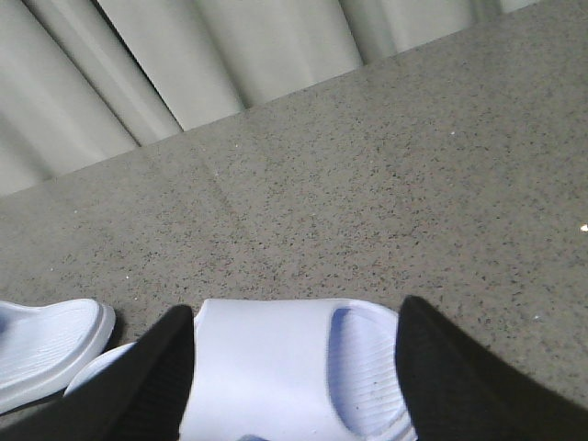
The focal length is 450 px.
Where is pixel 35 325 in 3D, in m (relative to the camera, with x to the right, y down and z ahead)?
(-0.220, 0.096, 0.381)

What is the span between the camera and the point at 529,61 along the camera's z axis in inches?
17.01

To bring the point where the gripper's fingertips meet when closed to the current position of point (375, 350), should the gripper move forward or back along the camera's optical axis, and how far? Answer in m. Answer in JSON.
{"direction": "forward", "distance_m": 0.137}

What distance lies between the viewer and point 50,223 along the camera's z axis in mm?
590

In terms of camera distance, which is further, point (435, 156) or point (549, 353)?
point (435, 156)

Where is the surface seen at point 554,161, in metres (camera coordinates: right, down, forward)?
(0.185, -0.036, 0.326)

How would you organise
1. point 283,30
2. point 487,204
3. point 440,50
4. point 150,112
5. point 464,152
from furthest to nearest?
point 150,112
point 283,30
point 440,50
point 464,152
point 487,204

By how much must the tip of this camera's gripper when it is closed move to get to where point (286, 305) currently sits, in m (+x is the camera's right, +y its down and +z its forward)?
(-0.007, 0.025, 0.155)

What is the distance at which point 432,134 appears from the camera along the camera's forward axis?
408mm

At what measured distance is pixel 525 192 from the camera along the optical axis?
12.45 inches

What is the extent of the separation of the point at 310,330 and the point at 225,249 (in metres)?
0.17

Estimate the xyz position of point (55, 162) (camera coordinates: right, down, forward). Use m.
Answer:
(-0.376, -0.076, 0.705)

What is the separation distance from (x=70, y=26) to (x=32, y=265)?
0.29 m

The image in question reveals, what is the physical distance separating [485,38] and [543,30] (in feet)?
0.19

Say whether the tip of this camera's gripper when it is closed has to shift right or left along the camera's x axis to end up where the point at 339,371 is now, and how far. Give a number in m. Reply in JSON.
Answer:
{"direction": "right", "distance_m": 0.022}

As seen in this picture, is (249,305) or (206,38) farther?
(206,38)

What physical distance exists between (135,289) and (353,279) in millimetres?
210

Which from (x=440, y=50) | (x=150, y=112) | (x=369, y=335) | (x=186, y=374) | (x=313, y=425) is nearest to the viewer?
(x=186, y=374)

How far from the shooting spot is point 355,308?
0.27m

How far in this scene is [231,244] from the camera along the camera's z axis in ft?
1.33

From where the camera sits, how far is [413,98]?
1.524ft

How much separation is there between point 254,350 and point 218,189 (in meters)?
0.27

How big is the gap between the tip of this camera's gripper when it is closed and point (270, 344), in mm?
136

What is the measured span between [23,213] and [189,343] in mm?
659

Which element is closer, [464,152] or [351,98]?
[464,152]

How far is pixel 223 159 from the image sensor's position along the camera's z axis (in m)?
0.53

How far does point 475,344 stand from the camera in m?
0.09
